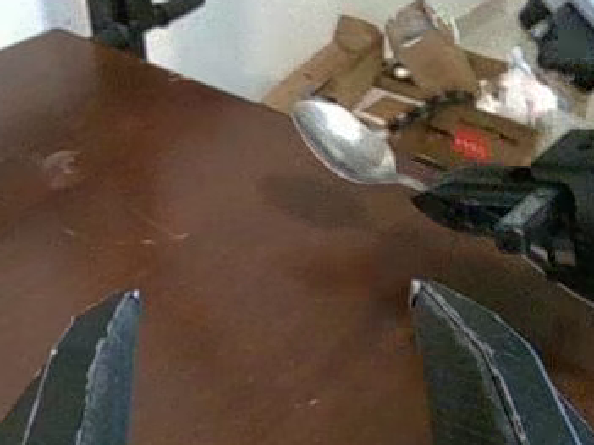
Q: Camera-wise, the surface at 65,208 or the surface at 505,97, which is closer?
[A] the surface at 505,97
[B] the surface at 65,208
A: [B]
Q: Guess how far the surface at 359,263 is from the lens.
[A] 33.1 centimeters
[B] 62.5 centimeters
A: [A]
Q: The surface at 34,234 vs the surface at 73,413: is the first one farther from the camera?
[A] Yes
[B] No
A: [A]
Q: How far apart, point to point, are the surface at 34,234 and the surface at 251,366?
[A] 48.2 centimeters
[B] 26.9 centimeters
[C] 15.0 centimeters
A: [C]
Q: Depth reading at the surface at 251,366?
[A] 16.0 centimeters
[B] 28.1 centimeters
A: [B]
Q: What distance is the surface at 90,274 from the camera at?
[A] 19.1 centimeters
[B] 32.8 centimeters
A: [B]
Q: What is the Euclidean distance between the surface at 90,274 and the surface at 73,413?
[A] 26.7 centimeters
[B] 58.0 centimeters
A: [A]
